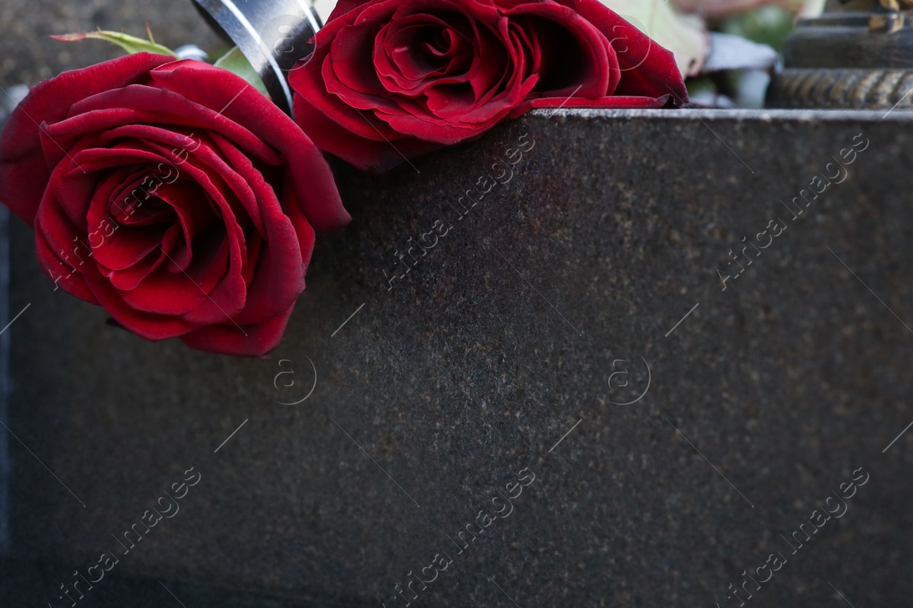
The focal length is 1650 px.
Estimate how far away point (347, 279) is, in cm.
35.7
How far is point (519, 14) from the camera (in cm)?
33.0
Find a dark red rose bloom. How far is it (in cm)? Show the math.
Position in the image: (468, 49)
Edge pixels: (288, 76), (671, 52)
Size in the image = sqrt((671 - 288)^2 + (76 - 52)^2) = 384 px
Actual size ≈ 7.7 cm
Distance = focal length * actual size / size in the image = 1650 * 7.7 / 384 = 33.1 cm
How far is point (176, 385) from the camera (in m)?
0.384
